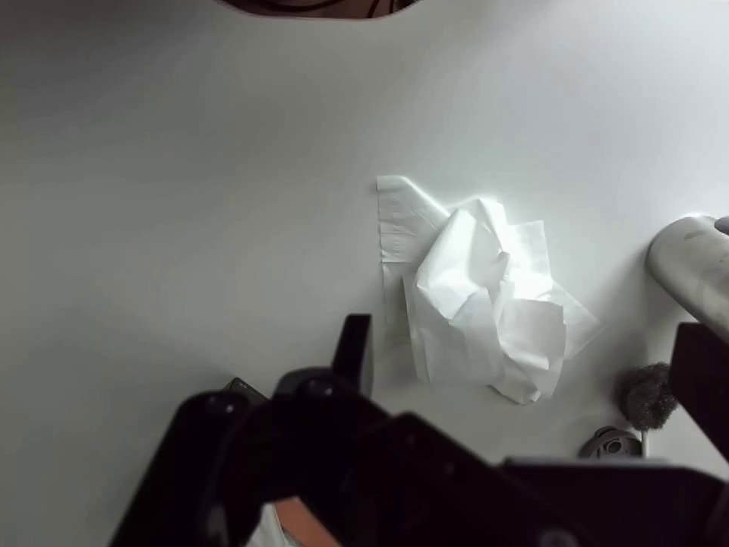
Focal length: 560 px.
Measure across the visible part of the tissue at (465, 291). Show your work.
Actual size ≈ 27.8 cm
Opposite edges: (383, 271), (600, 326)
Size in the image = √((600 − 383)² + (326 − 271)²) = 224 px
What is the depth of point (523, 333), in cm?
58.4
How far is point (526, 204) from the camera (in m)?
0.631
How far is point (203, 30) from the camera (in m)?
0.547
